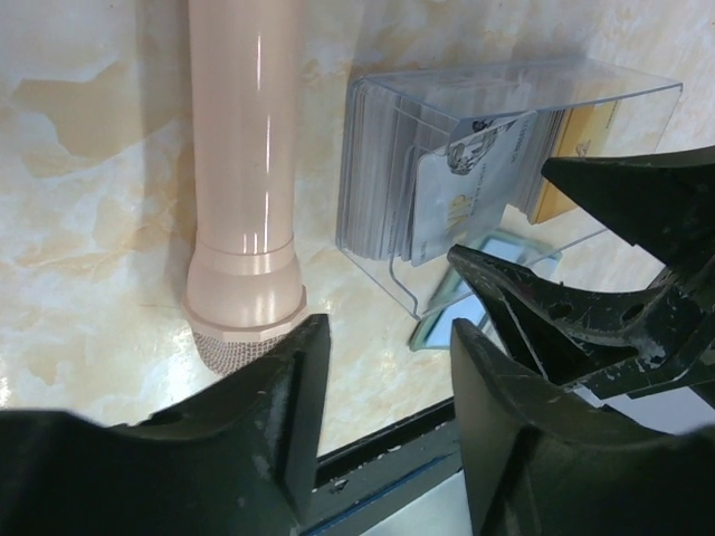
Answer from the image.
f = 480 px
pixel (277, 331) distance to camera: 19 cm
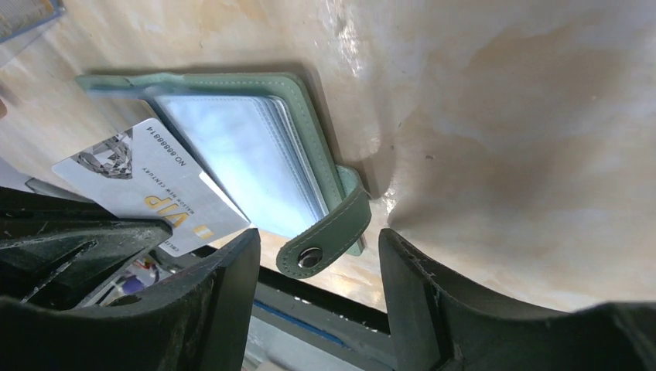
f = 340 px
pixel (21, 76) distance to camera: 24 cm
